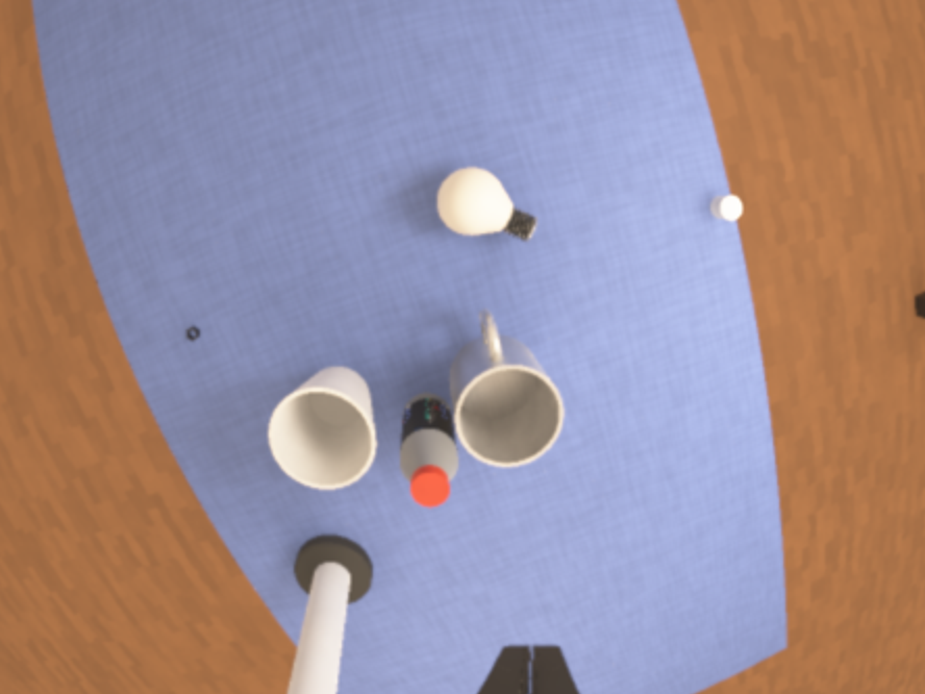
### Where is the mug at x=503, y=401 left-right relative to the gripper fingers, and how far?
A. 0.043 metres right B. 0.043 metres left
B

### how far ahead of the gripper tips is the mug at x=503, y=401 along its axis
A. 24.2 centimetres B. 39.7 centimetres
B

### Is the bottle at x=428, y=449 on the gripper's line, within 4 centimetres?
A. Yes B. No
B

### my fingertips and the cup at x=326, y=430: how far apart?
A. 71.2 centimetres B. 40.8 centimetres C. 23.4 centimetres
B

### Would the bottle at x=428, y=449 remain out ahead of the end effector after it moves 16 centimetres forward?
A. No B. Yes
B

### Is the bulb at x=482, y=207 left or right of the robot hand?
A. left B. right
A

